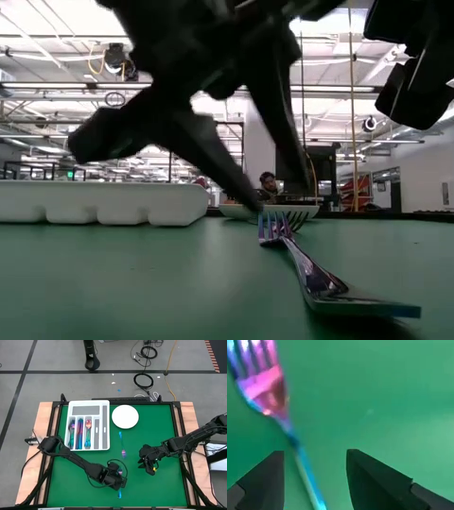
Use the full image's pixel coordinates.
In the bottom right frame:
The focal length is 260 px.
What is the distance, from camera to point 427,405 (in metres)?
0.21

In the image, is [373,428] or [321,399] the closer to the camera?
[321,399]

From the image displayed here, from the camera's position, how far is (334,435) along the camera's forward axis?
16.4cm

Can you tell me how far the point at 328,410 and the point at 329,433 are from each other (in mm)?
14

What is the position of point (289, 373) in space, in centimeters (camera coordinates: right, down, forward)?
(-2.9, -2.9, 14.1)

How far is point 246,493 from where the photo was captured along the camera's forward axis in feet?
0.21

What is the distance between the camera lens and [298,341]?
0.14 m

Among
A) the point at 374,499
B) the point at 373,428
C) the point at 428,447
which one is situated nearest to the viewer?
the point at 374,499

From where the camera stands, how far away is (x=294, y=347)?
14.2 cm

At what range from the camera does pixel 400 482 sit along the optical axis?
8.1cm

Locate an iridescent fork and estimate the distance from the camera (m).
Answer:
(273, 391), 0.136 m

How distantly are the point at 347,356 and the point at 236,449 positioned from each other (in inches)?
3.49

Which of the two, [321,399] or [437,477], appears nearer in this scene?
[321,399]

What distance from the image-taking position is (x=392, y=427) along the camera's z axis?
195 millimetres

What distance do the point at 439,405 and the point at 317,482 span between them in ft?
0.40

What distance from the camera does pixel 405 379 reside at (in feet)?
0.65

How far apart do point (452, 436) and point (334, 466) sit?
11.9cm

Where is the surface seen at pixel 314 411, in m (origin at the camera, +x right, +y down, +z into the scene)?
(-0.016, -0.008, 0.154)
